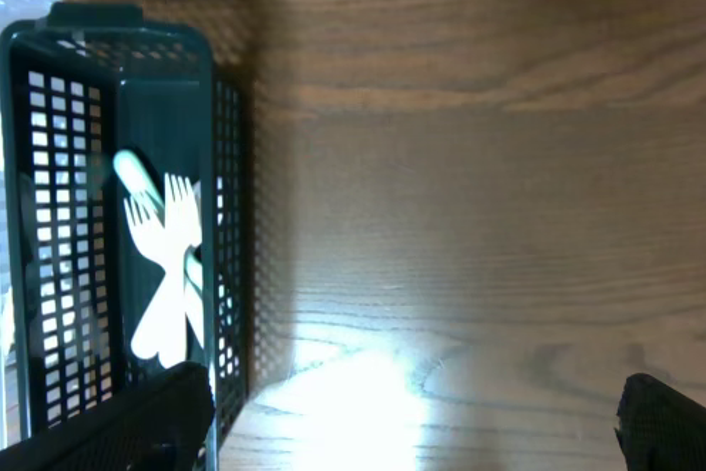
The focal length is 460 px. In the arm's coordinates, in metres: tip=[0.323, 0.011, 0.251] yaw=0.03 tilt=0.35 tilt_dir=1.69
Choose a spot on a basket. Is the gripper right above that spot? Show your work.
Basket: at (113, 86)
Spot straight below the gripper: (424, 255)
Gap right in the picture: about -0.235 m
Gap up in the picture: about 0.127 m
Picture right, in the arm's axes = (cos(yaw), sin(yaw)) = (cos(0.03), sin(0.03)) = (1.000, 0.030)
Picture up, in the arm's axes = (-sin(yaw), cos(yaw)) = (-0.030, 1.000)
Move = gap right * picture right + gap up * picture up = -0.235 * (1.000, 0.030) + 0.127 * (-0.030, 1.000) = (-0.239, 0.120) m
New position = tip + move = (0.323, 0.011) + (-0.239, 0.120) = (0.084, 0.131) m
Distance to move = sqrt((-0.239)^2 + 0.120^2) = 0.267 m
Lined up (within 0.02 m)? 0.267 >= 0.02, so no
